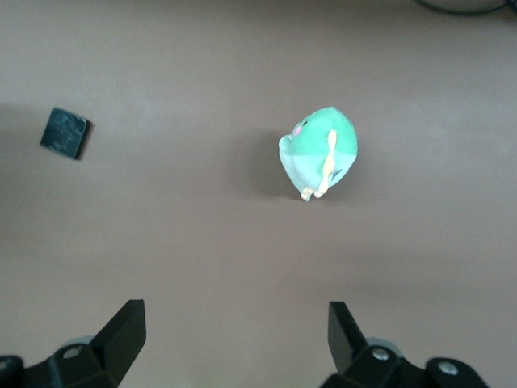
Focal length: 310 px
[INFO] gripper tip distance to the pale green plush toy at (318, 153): 13.1 in
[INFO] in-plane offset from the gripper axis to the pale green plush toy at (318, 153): right: 3.9 in, up: 3.4 in
